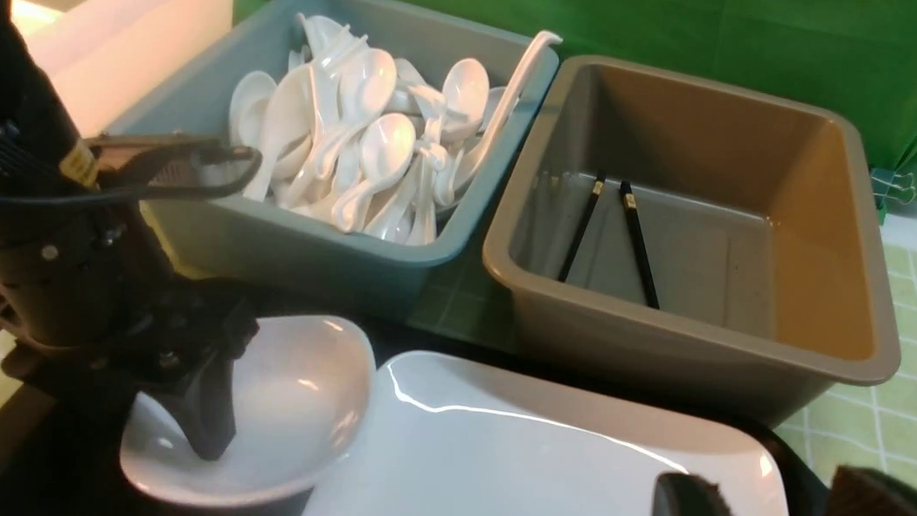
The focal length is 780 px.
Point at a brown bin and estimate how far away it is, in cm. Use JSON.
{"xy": [831, 206], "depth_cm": 55.8}
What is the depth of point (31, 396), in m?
0.40
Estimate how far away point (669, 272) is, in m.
0.59
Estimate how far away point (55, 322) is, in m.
0.33
